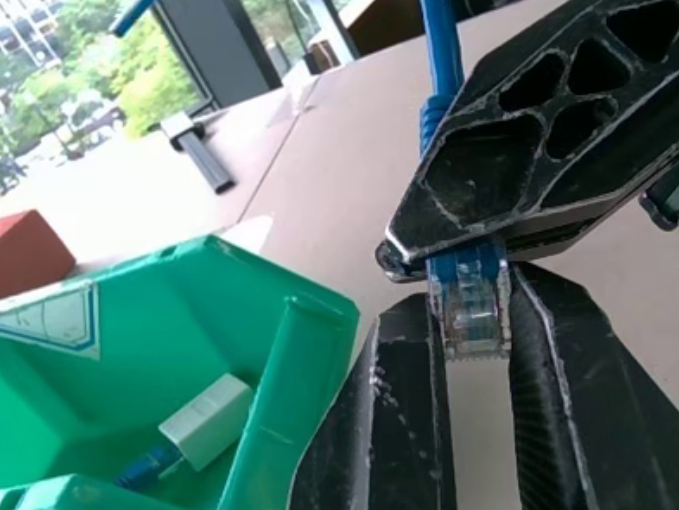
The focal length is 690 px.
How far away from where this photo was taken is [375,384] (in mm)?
69

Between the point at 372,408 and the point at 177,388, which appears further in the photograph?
the point at 177,388

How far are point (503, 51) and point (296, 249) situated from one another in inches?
12.53

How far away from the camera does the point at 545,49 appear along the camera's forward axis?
0.091 m

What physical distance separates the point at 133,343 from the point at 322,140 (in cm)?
27.4

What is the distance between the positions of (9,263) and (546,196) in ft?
1.522

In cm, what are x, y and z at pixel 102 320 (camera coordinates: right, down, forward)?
(-9.8, 2.7, 29.5)

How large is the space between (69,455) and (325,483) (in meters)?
0.296

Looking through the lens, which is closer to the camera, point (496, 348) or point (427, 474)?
point (427, 474)

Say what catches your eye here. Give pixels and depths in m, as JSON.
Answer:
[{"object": "greyish-white block", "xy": [206, 420], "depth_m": 0.277}]

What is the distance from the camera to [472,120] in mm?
90

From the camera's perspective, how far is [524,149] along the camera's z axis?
0.090 metres

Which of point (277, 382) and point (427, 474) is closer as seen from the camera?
point (427, 474)

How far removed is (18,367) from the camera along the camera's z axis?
0.318 m

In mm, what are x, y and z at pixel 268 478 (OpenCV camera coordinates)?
(-21, 67, 208)

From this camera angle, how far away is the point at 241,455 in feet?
0.687

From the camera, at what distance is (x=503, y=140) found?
0.091 meters

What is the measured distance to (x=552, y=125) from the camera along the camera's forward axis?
0.088 metres
